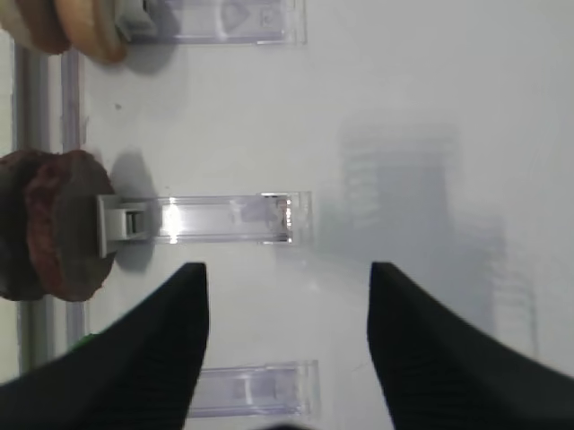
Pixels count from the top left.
Which is the far one, pixel 249,203 or the meat patties at 54,234?

Pixel 249,203

